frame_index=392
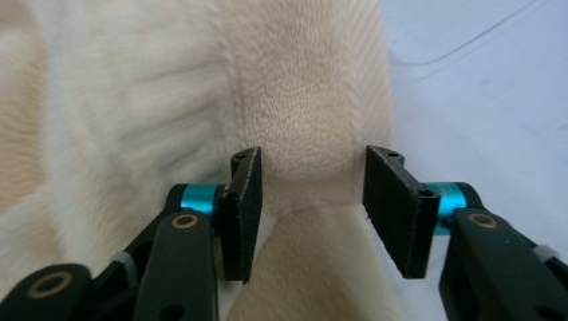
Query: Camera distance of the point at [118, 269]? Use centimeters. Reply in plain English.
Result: Its depth is about 6.1 centimetres.
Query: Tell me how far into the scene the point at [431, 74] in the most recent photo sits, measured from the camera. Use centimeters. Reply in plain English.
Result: I'd estimate 14.9 centimetres.
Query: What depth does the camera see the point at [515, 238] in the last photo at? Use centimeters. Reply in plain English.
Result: About 6.3 centimetres from the camera.
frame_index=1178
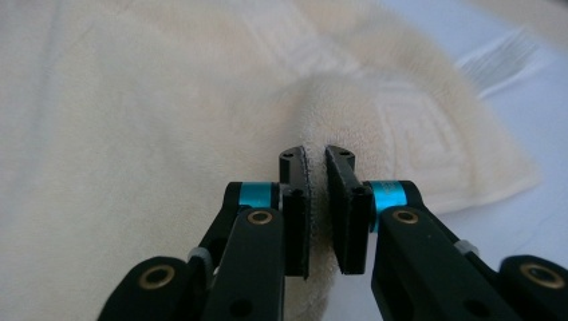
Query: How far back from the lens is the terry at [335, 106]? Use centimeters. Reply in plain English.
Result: The camera is 15.6 centimetres from the terry at [335, 106].
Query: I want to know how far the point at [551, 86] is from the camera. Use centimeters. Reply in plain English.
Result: About 17.5 centimetres.
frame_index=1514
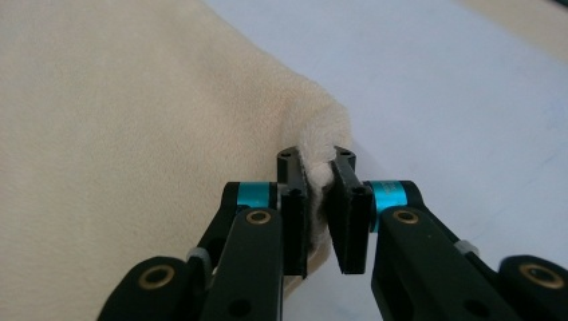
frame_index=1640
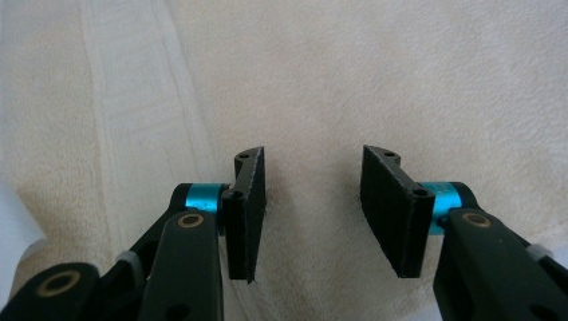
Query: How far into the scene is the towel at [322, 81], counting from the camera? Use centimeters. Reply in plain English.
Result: 14.2 centimetres or so.
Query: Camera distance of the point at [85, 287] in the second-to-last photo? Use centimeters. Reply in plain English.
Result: Depth: 13.9 centimetres.
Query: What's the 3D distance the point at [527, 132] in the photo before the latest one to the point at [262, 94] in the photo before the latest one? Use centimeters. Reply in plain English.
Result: They're about 15.0 centimetres apart.
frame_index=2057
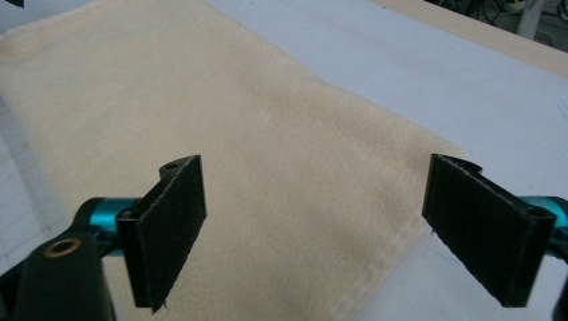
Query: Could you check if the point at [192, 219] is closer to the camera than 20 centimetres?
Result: Yes
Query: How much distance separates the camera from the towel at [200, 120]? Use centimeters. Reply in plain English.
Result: Approximately 22.6 centimetres.
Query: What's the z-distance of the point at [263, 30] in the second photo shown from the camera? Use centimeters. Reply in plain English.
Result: The camera is 21.0 centimetres from the point at [263, 30] in the second photo shown.
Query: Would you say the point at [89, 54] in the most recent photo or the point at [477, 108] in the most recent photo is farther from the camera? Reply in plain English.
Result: I think the point at [89, 54] in the most recent photo.
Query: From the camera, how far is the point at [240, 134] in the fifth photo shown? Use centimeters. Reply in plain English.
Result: About 21.7 centimetres.
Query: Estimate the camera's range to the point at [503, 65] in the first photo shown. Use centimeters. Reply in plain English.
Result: Looks like 14.5 centimetres.
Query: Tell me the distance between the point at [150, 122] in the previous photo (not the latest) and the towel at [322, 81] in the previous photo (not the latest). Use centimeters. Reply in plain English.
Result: Roughly 8.6 centimetres.
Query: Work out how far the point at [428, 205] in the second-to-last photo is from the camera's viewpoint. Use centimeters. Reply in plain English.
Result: The depth is 6.8 centimetres.
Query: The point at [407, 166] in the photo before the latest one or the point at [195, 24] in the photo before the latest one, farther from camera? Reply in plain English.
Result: The point at [195, 24] in the photo before the latest one is the more distant one.
